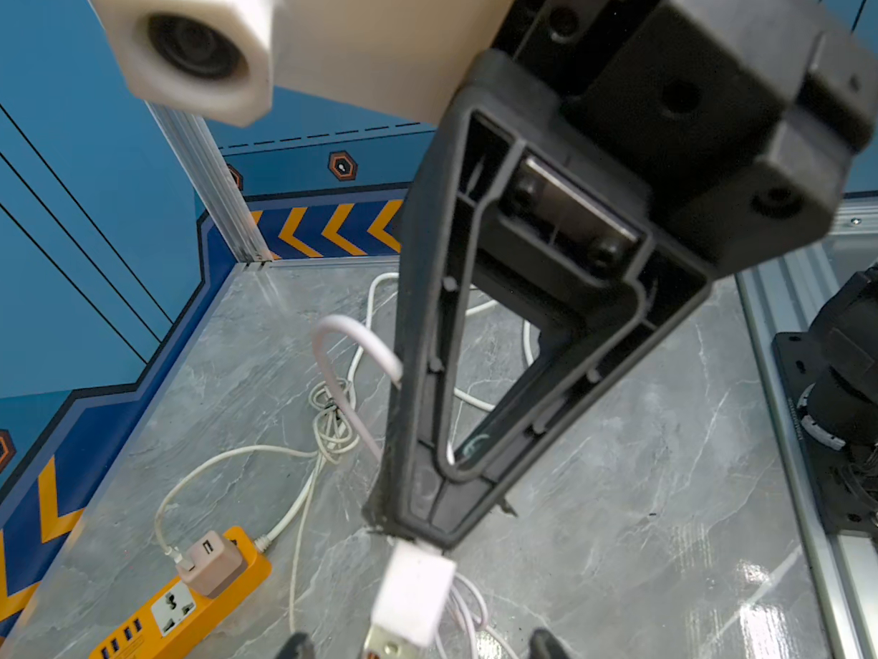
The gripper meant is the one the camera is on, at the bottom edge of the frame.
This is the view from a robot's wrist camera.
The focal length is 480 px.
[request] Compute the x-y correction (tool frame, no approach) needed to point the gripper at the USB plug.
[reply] left: 0.3 cm / up: 0.8 cm
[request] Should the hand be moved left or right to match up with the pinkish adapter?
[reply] left
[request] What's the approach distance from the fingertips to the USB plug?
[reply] 0.7 cm
